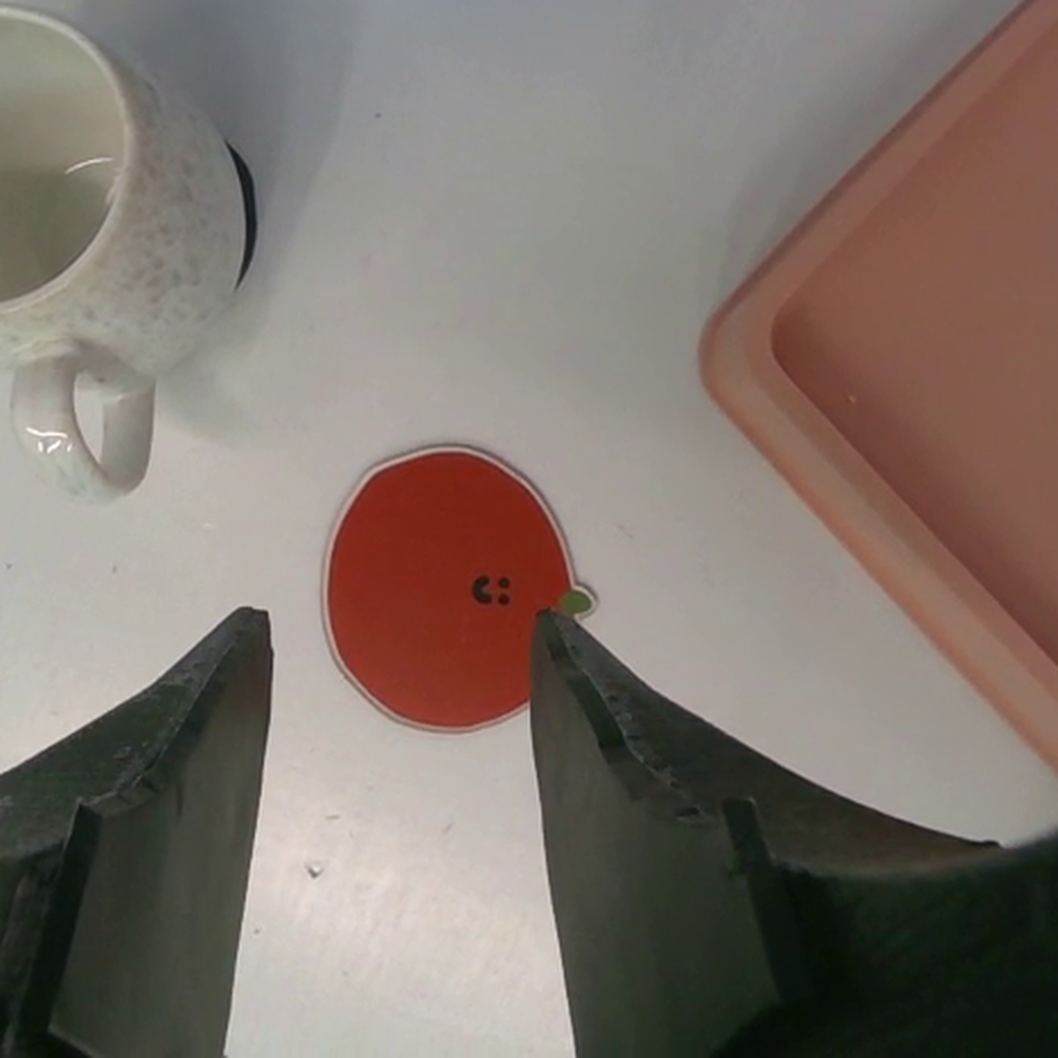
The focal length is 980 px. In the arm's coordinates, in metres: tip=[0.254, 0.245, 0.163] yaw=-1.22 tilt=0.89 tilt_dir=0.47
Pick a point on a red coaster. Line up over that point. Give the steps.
Red coaster: at (447, 567)
Spot straight below the gripper: (476, 564)
Error right in the picture ≈ -0.009 m
Error up in the picture ≈ -0.001 m
Picture right, in the arm's axes = (cos(yaw), sin(yaw)) = (cos(-1.22), sin(-1.22)) = (0.344, -0.939)
Picture up, in the arm's axes = (-sin(yaw), cos(yaw)) = (0.939, 0.344)
Move = error right × picture right + error up × picture up = -0.009 × (0.344, -0.939) + (-0.001) × (0.939, 0.344) = (-0.004, 0.008) m
Target = tip + move = (0.254, 0.245) + (-0.004, 0.008) = (0.250, 0.253) m
Length of the move = √((-0.004)² + 0.008²) = 0.009 m
Lined up already (within 0.02 m)? 0.009 < 0.02, so yes
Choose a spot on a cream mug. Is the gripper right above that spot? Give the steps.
Cream mug: at (41, 177)
Spot straight below the gripper: (476, 564)
Error right in the picture ≈ -0.134 m
Error up in the picture ≈ 0.122 m
Picture right, in the arm's axes = (cos(yaw), sin(yaw)) = (cos(-1.22), sin(-1.22)) = (0.344, -0.939)
Picture up, in the arm's axes = (-sin(yaw), cos(yaw)) = (0.939, 0.344)
Move = error right × picture right + error up × picture up = -0.134 × (0.344, -0.939) + 0.122 × (0.939, 0.344) = (0.068, 0.168) m
Target = tip + move = (0.254, 0.245) + (0.068, 0.168) = (0.322, 0.413) m
Length of the move = √(0.068² + 0.168²) = 0.181 m
Lined up (within 0.02 m)? 0.181 ≥ 0.02, so no
